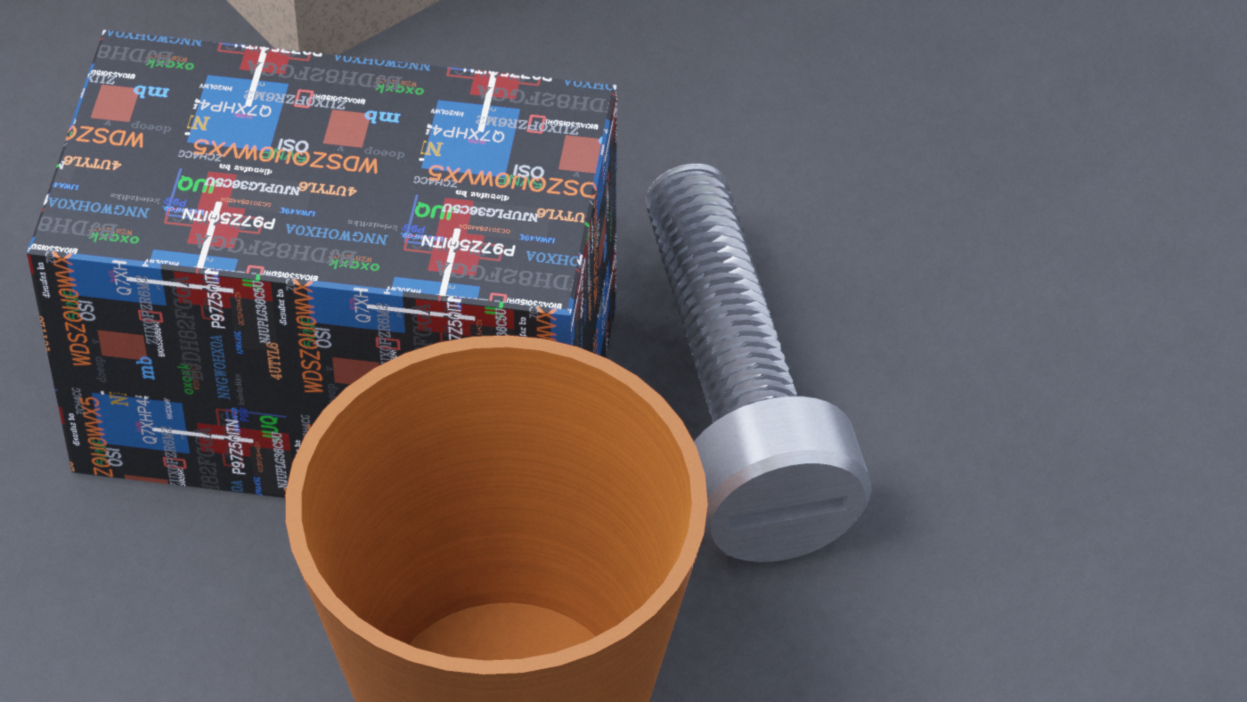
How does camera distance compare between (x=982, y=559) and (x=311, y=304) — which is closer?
(x=311, y=304)

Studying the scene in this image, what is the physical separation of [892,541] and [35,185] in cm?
22.5

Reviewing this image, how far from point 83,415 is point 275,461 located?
4.3 cm

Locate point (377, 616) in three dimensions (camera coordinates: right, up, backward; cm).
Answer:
(-5.1, -5.5, -67.8)

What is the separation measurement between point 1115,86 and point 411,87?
197 mm

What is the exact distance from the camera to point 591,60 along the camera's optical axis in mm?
809

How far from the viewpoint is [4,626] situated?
0.701m

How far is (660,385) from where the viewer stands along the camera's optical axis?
2.441 ft

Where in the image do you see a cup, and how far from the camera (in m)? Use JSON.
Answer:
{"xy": [498, 525], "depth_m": 0.685}

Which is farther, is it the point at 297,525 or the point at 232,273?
the point at 232,273

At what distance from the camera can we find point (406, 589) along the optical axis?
0.685 metres

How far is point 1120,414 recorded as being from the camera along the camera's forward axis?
73.9cm

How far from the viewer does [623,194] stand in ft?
2.562

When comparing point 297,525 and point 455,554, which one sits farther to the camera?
point 455,554

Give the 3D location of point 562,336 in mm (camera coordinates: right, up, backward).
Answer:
(-12, 3, -665)

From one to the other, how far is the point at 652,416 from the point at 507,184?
2.62 inches

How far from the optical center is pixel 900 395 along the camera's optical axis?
743 mm

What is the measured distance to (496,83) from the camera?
69.9 centimetres
